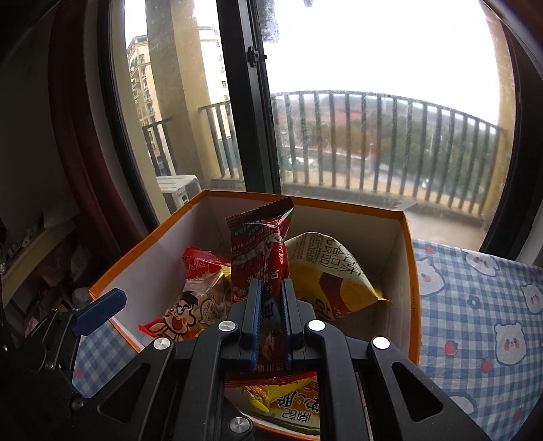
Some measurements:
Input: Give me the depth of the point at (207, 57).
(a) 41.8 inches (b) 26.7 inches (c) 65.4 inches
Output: (b)
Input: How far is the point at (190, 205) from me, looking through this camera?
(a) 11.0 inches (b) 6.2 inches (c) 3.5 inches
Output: (a)
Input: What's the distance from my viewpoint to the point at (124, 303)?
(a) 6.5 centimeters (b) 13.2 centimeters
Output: (b)
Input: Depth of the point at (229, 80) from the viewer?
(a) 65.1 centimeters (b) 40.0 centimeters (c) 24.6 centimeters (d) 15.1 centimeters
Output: (b)
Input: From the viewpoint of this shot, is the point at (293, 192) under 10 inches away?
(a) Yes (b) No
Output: (b)
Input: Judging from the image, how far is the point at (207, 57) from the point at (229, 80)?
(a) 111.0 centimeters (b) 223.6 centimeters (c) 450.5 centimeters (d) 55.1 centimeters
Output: (d)
